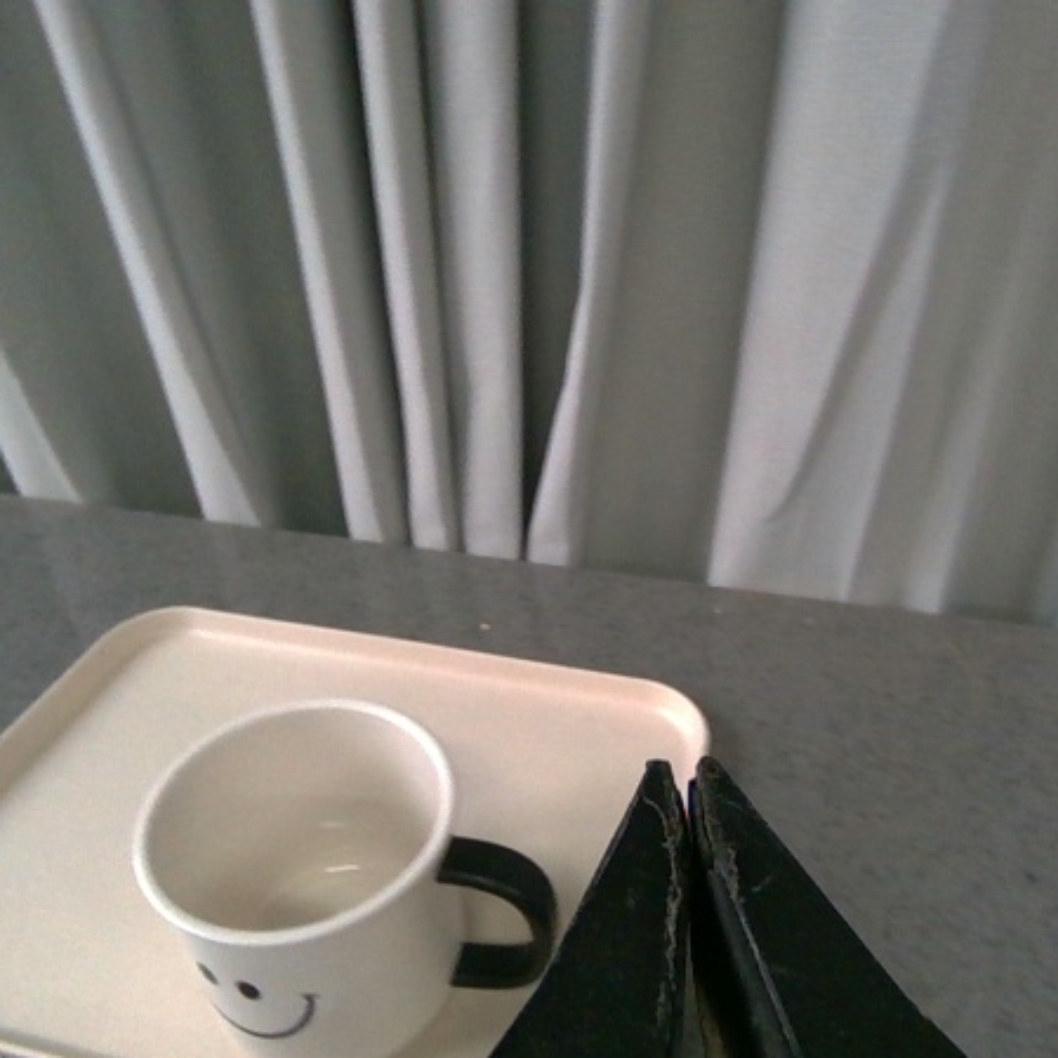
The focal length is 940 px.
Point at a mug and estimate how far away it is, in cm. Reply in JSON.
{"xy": [295, 849], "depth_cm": 35.5}
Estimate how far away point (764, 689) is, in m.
0.464
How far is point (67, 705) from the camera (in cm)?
44.3
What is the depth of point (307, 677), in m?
0.468
